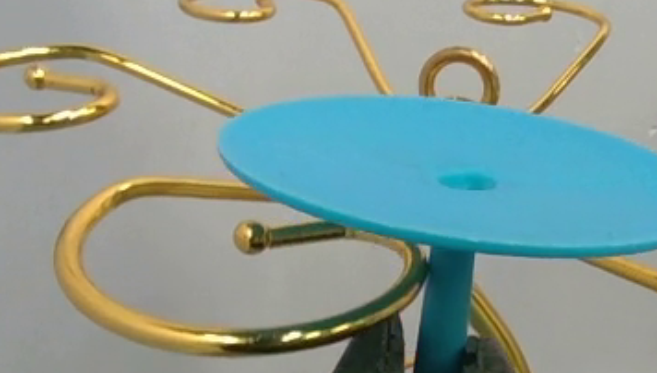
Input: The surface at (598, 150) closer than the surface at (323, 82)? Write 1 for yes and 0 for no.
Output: 1
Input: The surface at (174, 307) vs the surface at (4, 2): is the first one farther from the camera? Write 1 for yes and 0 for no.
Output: 1
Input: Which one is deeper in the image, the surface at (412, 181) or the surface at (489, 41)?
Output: The surface at (489, 41).
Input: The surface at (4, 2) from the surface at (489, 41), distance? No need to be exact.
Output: 268 millimeters.
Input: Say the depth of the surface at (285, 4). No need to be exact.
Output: 471 millimeters.
